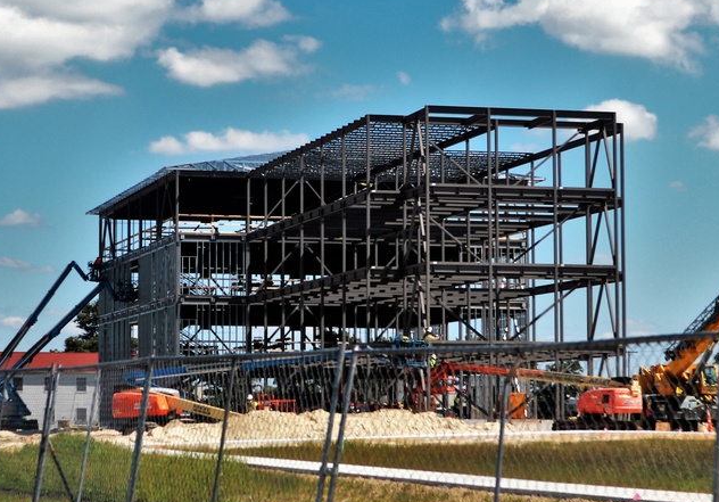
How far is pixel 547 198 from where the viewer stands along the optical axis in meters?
42.6

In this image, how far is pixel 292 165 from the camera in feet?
173

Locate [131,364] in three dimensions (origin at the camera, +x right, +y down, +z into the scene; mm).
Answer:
(-2191, 1093, 11879)

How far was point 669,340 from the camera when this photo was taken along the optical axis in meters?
6.54

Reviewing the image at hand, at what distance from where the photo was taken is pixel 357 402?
932 cm

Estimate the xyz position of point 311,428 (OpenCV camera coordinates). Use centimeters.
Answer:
(-39, 142, 996)

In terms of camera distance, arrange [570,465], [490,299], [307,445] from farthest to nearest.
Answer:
1. [490,299]
2. [307,445]
3. [570,465]

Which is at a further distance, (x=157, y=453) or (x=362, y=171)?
(x=362, y=171)

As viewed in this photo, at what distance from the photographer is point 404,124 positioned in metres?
43.0

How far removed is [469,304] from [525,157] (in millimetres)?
6065

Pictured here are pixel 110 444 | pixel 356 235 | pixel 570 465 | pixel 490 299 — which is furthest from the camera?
pixel 356 235

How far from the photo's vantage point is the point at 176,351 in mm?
52262

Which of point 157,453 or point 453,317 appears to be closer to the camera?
point 157,453

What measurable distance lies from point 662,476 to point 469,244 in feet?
126

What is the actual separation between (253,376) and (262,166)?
140 ft

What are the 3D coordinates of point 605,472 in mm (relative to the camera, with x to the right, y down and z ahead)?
(1483, 1338, 7590)

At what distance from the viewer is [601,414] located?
25.2 feet

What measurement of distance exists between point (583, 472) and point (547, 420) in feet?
1.77

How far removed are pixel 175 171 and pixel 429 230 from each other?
48.9 ft

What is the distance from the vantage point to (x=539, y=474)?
8113 mm

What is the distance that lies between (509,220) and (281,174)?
1108cm

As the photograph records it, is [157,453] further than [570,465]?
Yes

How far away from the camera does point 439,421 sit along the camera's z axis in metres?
8.66
